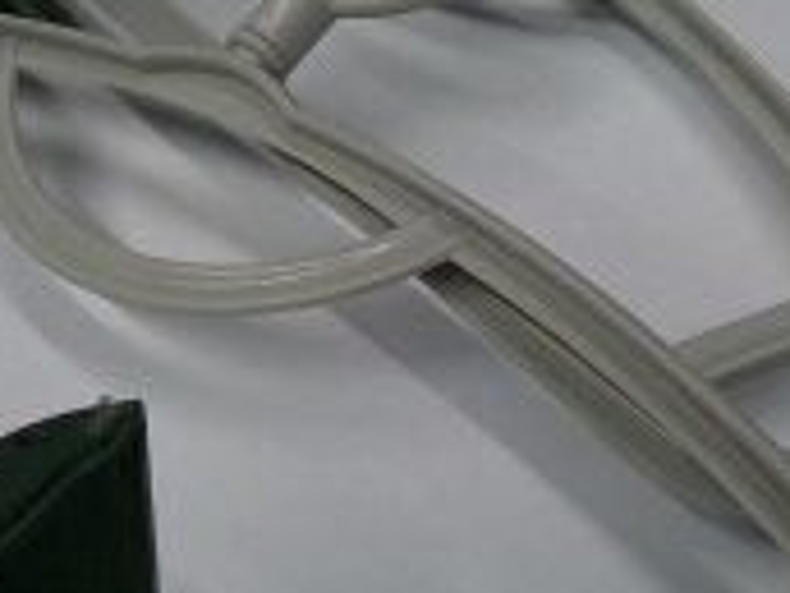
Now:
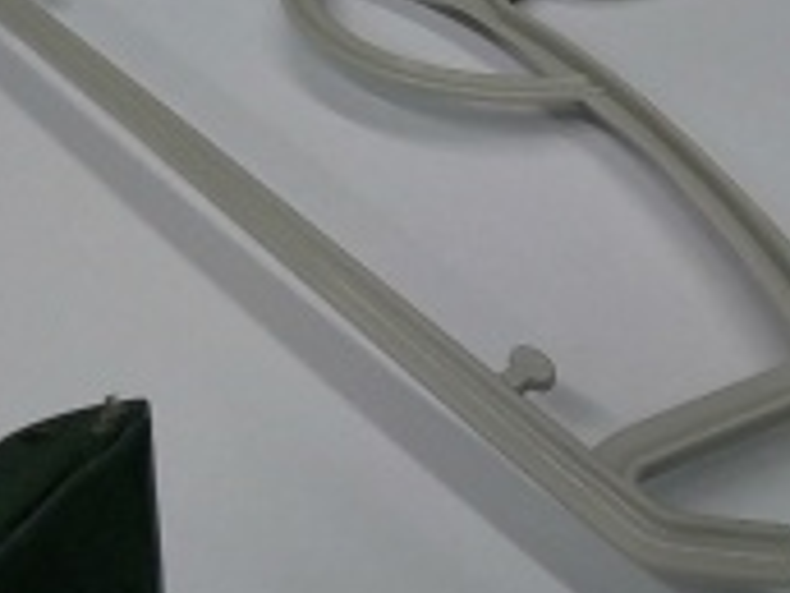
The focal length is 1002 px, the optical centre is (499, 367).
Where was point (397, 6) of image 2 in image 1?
out of view
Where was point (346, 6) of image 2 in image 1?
out of view
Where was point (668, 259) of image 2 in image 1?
[706, 170]
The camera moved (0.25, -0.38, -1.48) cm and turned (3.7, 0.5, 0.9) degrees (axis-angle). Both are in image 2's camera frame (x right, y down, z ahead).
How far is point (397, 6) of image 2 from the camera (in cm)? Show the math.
In image 1: out of view, so can't triangulate
Depth by eye ≈ 29.0 cm
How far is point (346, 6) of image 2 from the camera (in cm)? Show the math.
In image 1: out of view, so can't triangulate
Depth by eye ≈ 29.1 cm
